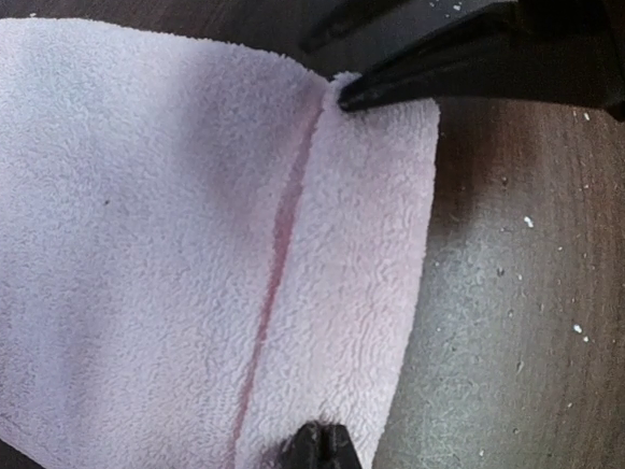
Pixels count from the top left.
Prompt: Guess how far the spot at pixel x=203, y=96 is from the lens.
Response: approx. 4.1 inches

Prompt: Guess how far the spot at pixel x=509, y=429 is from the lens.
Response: approx. 4.2 inches

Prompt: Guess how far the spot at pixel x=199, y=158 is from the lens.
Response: approx. 4.0 inches

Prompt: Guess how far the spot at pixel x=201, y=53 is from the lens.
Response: approx. 4.2 inches

